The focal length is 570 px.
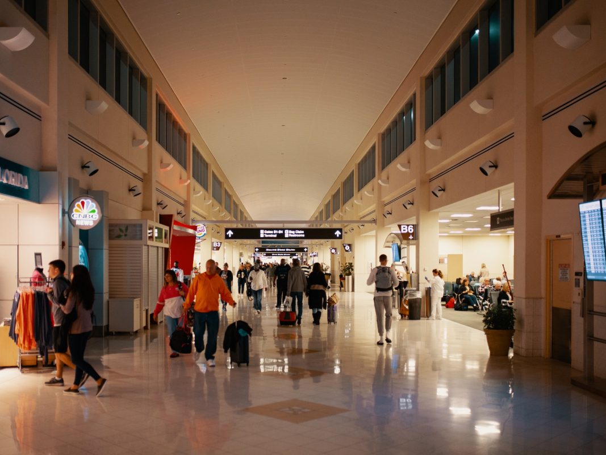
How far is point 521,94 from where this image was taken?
10.0m

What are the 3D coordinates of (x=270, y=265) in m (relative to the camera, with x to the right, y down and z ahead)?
(-2.74, 3.24, 48.22)

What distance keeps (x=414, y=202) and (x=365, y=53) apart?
487 cm

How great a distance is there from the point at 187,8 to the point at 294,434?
11027mm

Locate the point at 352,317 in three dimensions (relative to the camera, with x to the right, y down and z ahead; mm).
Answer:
(1495, 2677, 17100)

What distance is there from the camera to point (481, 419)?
18.9 ft

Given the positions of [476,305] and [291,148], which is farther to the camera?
[291,148]

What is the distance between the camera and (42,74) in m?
9.74

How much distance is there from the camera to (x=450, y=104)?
14.8m

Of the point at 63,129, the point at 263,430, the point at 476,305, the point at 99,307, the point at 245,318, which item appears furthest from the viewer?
the point at 476,305

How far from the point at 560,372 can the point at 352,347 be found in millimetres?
3703

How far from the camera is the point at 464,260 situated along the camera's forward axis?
1184 inches

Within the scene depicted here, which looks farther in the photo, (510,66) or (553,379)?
(510,66)

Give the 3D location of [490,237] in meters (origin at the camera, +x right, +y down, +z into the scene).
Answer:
(9.89, 0.52, 30.17)

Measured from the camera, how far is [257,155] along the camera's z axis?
3247cm

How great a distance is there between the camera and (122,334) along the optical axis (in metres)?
12.8

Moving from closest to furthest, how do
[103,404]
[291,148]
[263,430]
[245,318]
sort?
[263,430] < [103,404] < [245,318] < [291,148]

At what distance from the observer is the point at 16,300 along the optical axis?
8.23 m

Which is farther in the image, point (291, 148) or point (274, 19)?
point (291, 148)

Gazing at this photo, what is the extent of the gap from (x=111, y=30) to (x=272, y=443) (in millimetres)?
11653

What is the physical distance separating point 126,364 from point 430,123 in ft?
37.8

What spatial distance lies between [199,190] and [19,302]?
1862 cm

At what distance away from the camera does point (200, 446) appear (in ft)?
16.0
